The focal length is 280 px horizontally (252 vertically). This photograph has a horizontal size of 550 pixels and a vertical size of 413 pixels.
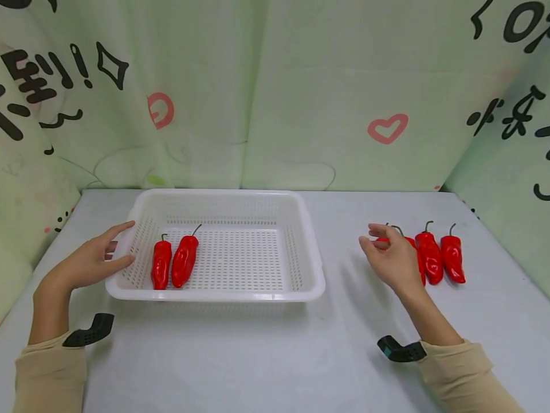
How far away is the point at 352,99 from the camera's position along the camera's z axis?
0.61m

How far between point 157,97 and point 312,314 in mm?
575

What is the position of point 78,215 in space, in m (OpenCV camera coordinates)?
(-0.474, 0.025, 0.617)

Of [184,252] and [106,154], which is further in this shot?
[106,154]

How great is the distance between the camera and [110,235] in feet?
1.42

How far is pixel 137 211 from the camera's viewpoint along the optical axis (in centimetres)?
52.3

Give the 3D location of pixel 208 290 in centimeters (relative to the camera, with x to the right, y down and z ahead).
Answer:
(-12.6, 17.7, 51.7)

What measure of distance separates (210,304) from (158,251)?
0.511ft

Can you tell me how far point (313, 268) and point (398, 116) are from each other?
0.42 metres

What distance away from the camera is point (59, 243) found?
0.56 m

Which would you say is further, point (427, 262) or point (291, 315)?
point (427, 262)

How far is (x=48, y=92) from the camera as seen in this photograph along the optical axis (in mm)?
514

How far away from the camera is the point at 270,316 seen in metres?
0.51

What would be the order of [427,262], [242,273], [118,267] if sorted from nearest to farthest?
[118,267] < [242,273] < [427,262]

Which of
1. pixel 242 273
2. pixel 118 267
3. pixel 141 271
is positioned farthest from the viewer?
pixel 242 273

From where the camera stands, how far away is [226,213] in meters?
0.63

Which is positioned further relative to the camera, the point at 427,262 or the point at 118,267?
the point at 427,262

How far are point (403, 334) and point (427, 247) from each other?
0.21m

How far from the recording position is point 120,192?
70.5cm

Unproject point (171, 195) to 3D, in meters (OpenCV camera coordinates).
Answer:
(-0.226, -0.026, 0.587)

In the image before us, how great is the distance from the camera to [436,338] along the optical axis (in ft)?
1.36

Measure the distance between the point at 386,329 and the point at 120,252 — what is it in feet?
1.61

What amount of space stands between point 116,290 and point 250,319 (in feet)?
0.77
